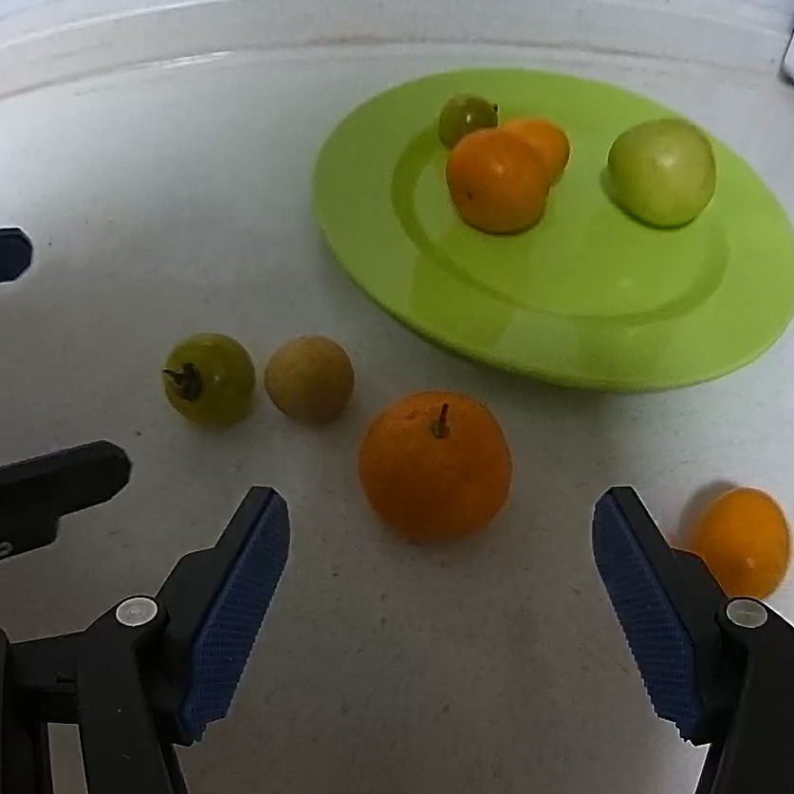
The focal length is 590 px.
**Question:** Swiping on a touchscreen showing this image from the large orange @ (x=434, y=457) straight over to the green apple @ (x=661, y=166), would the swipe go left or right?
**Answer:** Right.

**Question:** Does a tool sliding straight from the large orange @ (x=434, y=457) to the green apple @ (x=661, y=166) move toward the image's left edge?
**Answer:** No.

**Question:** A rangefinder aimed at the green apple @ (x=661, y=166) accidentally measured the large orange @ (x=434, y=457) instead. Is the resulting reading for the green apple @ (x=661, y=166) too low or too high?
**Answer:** Too low.

